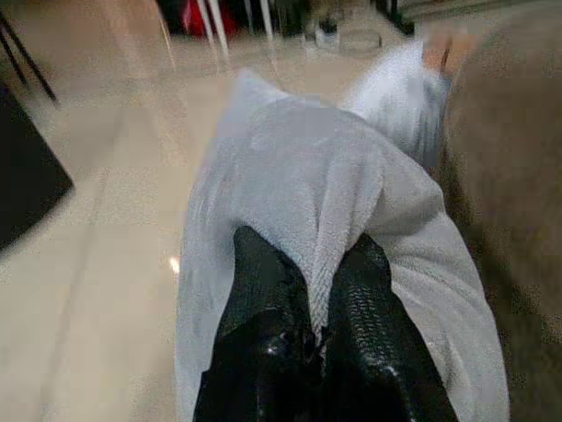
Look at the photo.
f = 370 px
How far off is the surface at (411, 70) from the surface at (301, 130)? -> 33.4 cm.
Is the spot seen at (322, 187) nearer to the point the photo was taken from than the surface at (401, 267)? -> Yes.
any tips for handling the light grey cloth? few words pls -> Pinch a fold, lift gently
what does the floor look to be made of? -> Glossy beige tiles
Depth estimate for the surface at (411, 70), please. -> 39.8 cm.
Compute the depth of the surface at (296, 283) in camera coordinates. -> 6.6 cm.
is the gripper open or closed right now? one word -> Closed
